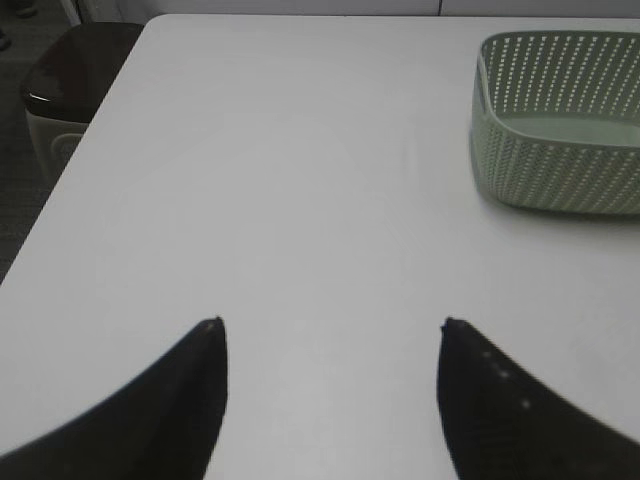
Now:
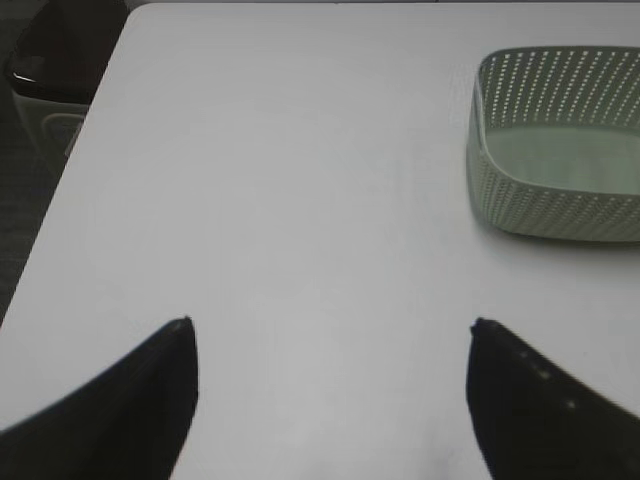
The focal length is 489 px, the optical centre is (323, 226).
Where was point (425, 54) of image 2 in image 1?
[426, 58]
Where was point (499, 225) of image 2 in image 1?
[504, 198]
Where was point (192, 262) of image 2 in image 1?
[195, 233]
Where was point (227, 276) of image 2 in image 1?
[230, 246]
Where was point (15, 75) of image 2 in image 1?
[31, 95]
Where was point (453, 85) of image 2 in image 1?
[454, 83]
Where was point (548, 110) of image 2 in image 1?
[548, 99]
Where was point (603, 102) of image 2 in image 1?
[601, 90]
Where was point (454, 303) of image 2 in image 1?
[462, 271]
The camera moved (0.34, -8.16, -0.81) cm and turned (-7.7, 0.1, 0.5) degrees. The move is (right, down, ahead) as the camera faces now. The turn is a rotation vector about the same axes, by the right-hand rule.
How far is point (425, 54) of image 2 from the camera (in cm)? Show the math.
In image 1: (426, 58)
Lens distortion: small
Without the rotation = (426, 58) rotated by (7.7, -0.1, -0.5) degrees = (429, -20)
Parallax in y = -20 − 54 = -74 px
Pixels from centre = -20 − 226 = -246 px
Depth = (focal length × move down − pixels from centre × move ahead) ÷ parallax = (489 × (-8.16) − (-246) × (-0.81)) ÷ (-74) = (-3990.24 − 199.26) ÷ (-74) = -4189.5 ÷ (-74) = 56.6 cm
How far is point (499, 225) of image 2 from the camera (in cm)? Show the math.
In image 1: (504, 198)
Lens distortion: small
Without the rotation = (504, 198) rotated by (7.7, -0.1, -0.5) degrees = (506, 130)
Parallax in y = 130 − 225 = -95 px
Pixels from centre = 130 − 226 = -96 px
Depth = (focal length × move down − pixels from centre × move ahead) ÷ parallax = (489 × (-8.16) − (-96) × (-0.81)) ÷ (-95) = (-3990.24 − 77.76) ÷ (-95) = -4068 ÷ (-95) = 42.8 cm
